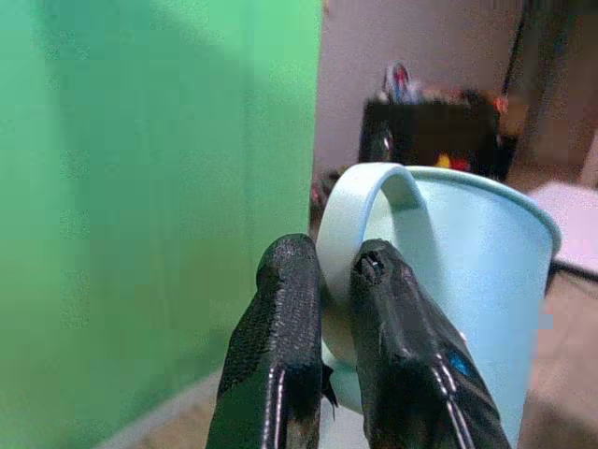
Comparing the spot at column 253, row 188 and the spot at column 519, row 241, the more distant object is the spot at column 253, row 188.
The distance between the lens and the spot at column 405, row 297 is 0.070 meters.
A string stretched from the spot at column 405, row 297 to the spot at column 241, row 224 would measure 0.296 meters.
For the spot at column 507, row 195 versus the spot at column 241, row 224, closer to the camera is the spot at column 507, row 195.
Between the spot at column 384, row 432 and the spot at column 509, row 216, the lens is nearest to the spot at column 384, row 432.
